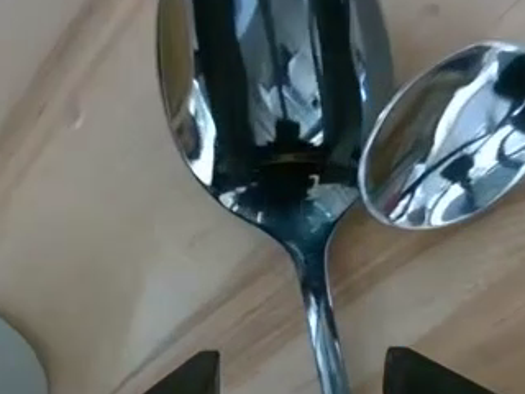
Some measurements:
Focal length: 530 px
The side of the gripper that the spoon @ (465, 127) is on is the right.
